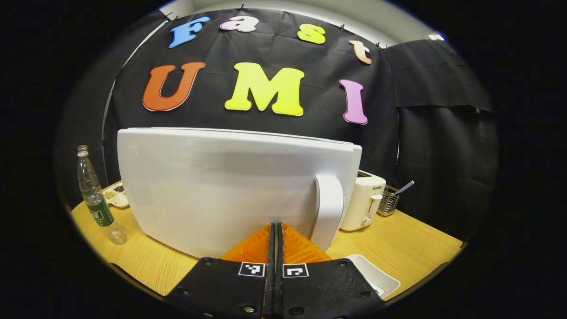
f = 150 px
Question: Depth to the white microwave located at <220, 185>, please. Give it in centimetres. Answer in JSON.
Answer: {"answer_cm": 13.2}

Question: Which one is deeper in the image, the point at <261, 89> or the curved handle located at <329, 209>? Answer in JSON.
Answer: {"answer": "point at <261, 89>"}

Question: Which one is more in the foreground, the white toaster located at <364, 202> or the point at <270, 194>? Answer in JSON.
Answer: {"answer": "point at <270, 194>"}

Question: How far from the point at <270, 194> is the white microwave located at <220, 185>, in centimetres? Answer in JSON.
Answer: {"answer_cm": 5.0}

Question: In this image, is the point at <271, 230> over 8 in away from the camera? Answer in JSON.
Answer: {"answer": false}

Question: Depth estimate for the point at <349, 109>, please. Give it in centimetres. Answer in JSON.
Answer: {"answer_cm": 68.5}

